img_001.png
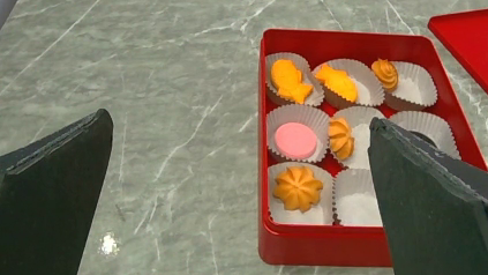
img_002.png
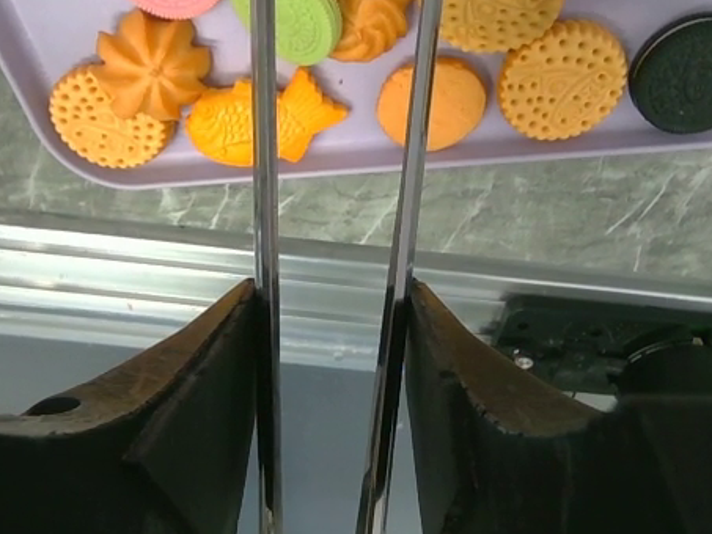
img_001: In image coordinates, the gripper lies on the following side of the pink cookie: left.
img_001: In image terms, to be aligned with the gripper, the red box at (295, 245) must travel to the left.
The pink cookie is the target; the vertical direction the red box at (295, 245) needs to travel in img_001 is up.
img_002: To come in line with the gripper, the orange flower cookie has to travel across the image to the left.
